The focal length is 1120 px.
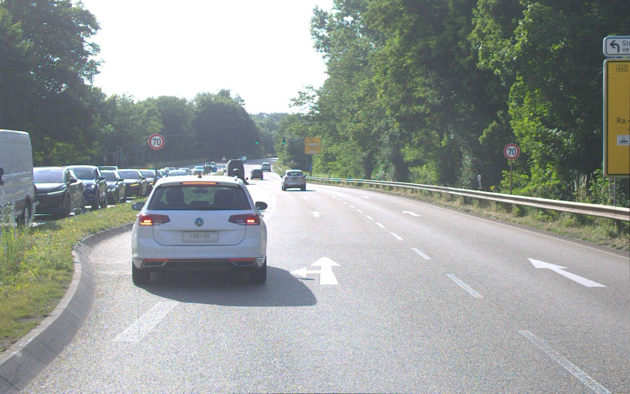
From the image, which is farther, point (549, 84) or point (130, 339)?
point (549, 84)

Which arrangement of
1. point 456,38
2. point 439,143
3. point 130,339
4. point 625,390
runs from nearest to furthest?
point 625,390 < point 130,339 < point 456,38 < point 439,143

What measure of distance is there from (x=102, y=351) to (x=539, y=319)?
15.5 ft

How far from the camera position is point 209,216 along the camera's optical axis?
13.5 m

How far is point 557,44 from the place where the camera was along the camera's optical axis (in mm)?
39552

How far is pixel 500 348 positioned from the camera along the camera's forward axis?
9.74m

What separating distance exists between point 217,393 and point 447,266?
10.6 meters

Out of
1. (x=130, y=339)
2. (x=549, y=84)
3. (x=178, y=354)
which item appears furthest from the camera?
(x=549, y=84)

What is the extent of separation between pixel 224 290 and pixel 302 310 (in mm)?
2200

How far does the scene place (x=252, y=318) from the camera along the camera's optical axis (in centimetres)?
1137

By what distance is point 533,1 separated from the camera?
1613 inches

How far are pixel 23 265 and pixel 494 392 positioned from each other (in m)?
8.40

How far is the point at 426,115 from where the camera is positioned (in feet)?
225

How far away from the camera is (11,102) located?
74.1m

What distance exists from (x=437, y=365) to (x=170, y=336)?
2.68m

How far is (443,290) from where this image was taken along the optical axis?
1443 centimetres

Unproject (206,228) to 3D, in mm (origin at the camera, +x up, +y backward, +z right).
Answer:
(-413, -13406, -1272)

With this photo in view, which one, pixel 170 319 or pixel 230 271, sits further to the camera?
pixel 230 271

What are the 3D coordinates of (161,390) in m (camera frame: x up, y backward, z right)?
(-1.36, -7.77, -1.05)

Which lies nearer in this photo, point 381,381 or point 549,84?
point 381,381

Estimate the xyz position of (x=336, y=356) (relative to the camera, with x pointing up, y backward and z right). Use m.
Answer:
(-1.34, -9.33, 0.19)

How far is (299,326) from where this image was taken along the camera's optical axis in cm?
1104

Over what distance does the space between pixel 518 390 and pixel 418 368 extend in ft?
3.39
